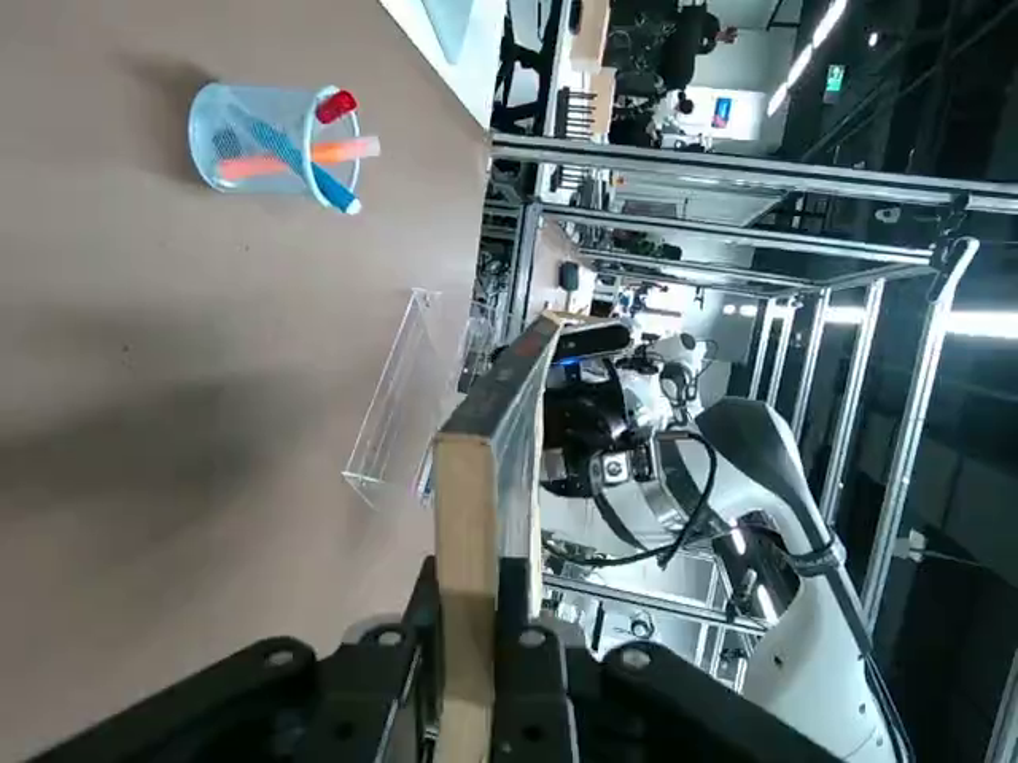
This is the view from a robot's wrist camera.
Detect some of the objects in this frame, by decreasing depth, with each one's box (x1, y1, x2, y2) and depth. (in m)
1. clear acrylic box: [342, 289, 495, 509], 1.061 m
2. orange marker: [216, 137, 380, 183], 0.488 m
3. clear blue plastic cup: [188, 83, 359, 213], 0.475 m
4. blue marker: [229, 105, 361, 215], 0.464 m
5. red marker: [315, 91, 358, 124], 0.432 m

